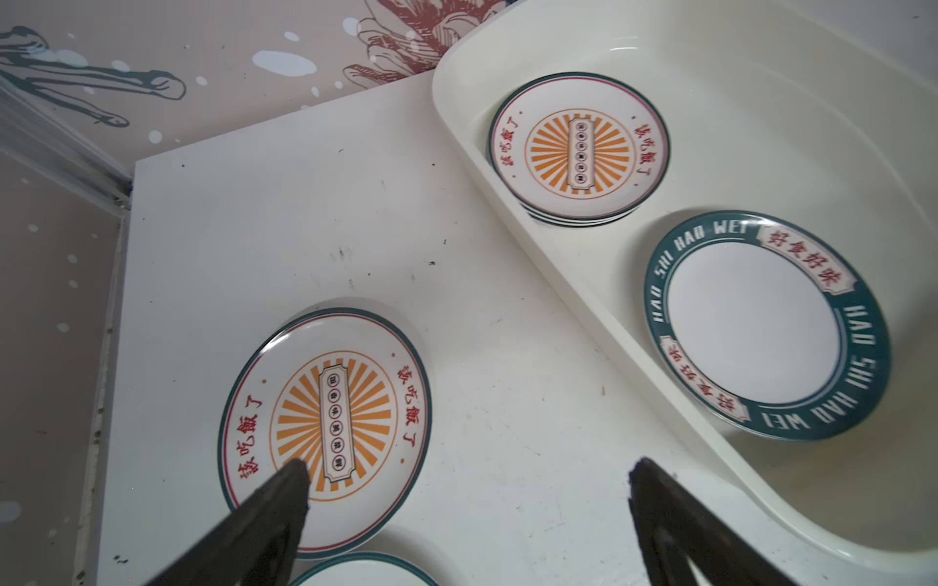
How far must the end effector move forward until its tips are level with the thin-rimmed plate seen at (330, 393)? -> approximately 165 millimetres
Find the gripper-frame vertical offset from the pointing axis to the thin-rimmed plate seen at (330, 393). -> 127 millimetres down
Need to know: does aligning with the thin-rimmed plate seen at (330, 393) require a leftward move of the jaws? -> yes
